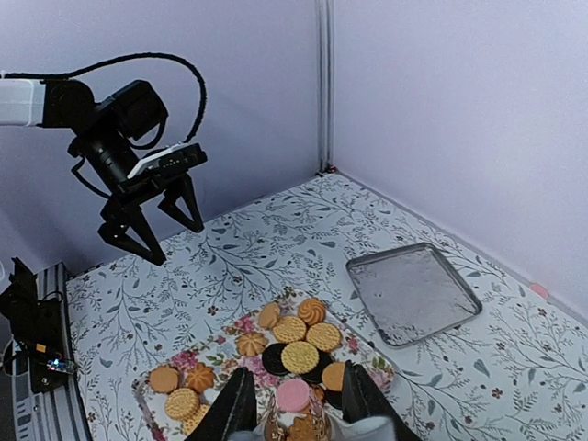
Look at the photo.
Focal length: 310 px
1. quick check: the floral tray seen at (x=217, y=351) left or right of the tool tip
left
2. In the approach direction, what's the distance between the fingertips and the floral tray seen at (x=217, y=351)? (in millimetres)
~224 millimetres
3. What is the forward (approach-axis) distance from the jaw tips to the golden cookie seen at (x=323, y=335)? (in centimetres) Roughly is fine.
~24 centimetres
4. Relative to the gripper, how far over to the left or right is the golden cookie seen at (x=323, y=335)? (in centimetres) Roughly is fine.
4 centimetres right
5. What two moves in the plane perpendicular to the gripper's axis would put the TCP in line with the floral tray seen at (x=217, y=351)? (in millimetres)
109 millimetres left, then 252 millimetres down
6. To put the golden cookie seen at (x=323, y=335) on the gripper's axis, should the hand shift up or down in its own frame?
down
